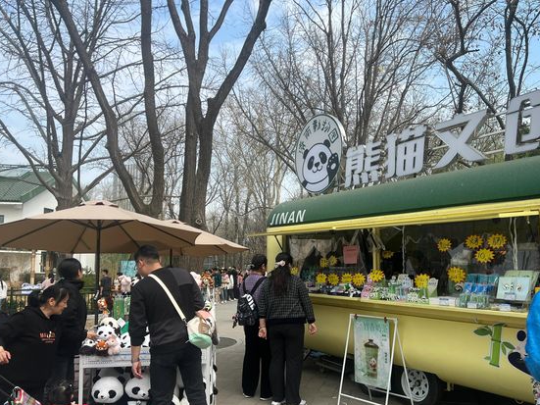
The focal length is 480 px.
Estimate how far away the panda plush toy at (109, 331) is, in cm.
482.4
